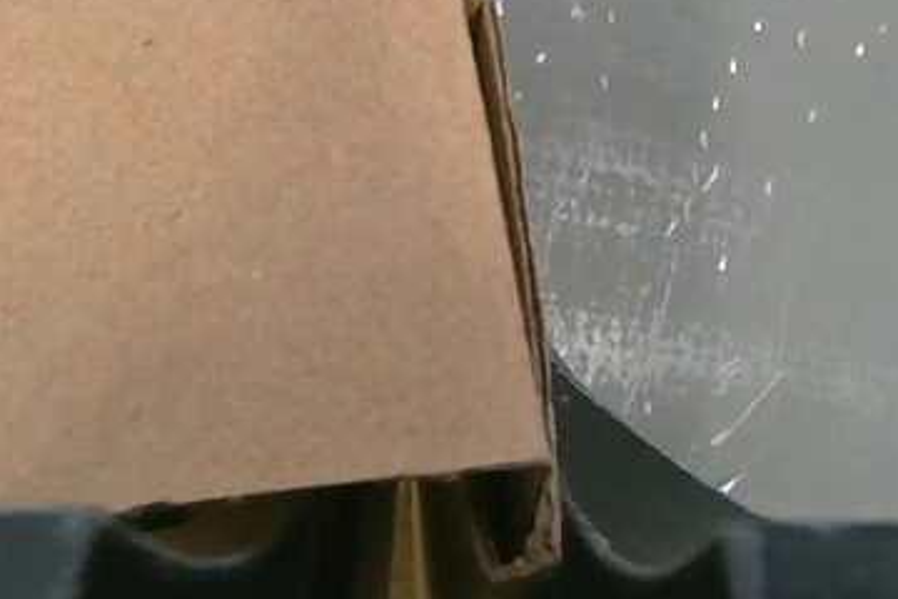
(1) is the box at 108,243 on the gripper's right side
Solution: Nope.
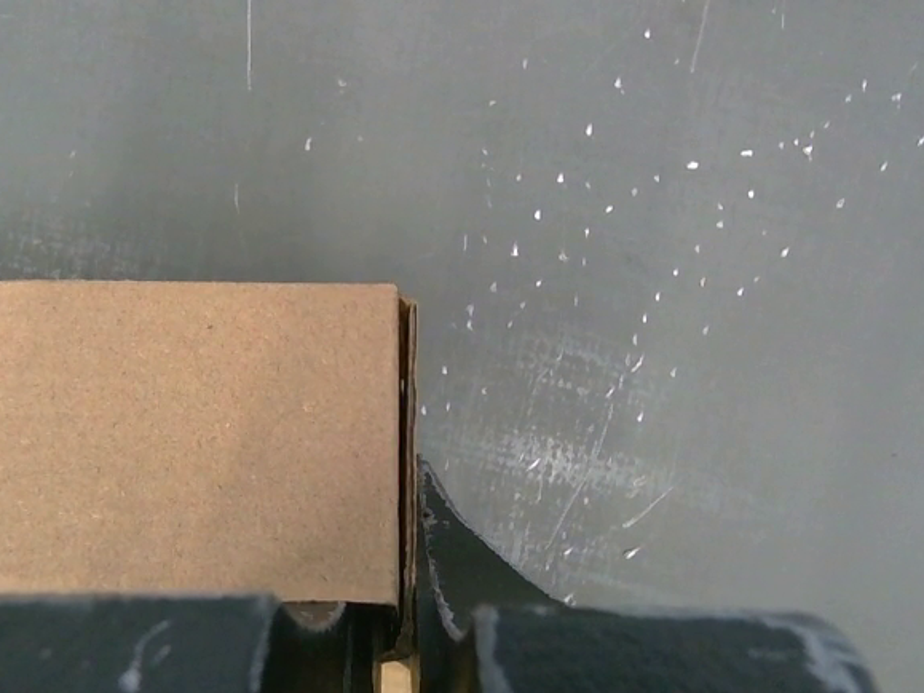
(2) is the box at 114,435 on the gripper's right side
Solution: Nope.
